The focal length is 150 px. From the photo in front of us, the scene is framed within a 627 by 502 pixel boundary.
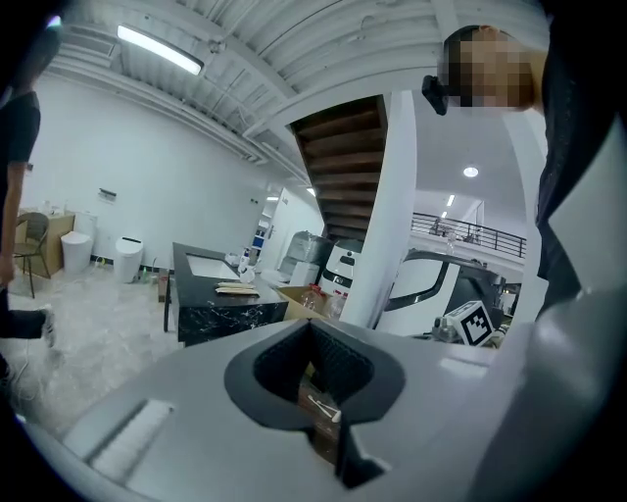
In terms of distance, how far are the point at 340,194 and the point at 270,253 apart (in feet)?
7.04

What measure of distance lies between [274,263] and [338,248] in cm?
252.7

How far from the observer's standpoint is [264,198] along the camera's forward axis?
10.686 feet

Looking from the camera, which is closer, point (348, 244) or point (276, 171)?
point (348, 244)

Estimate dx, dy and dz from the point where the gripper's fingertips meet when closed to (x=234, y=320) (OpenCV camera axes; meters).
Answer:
(-0.325, 0.233, 0.419)

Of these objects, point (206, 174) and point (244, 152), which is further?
point (244, 152)

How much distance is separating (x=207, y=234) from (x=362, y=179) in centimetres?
285.5

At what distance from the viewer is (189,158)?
1.83 m

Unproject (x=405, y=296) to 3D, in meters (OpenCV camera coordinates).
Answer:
(0.622, 0.315, 0.878)

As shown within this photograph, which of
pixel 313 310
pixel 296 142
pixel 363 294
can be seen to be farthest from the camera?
pixel 296 142

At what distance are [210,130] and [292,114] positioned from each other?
5.157ft

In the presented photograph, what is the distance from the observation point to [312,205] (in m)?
4.63

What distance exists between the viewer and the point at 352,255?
1563 millimetres

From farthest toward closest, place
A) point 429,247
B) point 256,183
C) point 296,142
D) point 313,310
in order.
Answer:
point 429,247
point 256,183
point 296,142
point 313,310

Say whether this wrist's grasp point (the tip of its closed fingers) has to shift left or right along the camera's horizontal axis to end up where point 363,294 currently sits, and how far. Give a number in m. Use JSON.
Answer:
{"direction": "right", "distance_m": 0.273}

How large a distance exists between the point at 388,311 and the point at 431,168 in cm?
296.7

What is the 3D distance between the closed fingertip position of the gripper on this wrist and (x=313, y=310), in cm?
132.1

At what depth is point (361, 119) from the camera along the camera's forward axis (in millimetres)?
1328

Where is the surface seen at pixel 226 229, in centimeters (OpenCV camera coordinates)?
(-175.2, -40.7, 276.4)

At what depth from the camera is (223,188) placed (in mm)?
2485

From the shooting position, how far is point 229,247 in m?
2.90

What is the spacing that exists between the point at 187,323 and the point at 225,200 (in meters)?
2.83

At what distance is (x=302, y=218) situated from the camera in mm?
4405

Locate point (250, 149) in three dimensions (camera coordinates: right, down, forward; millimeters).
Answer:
(-1117, -1800, 2243)

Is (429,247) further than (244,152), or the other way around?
(429,247)

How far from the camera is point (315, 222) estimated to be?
17.704 feet

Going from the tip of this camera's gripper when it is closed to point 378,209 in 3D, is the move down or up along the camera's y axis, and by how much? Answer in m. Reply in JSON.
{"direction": "up", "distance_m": 0.290}
